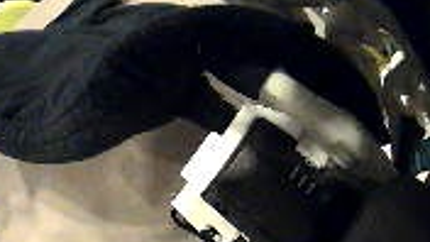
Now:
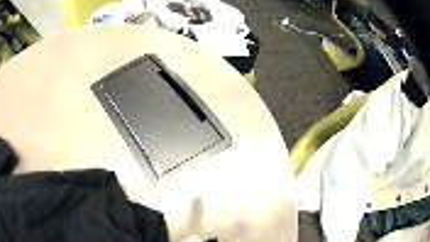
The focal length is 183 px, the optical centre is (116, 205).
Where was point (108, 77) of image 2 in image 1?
out of view
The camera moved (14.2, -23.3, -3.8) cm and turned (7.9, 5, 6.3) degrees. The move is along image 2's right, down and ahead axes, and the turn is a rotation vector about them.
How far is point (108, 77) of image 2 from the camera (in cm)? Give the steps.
Same point in image 1: out of view, so can't triangulate
Depth ≈ 29.4 cm
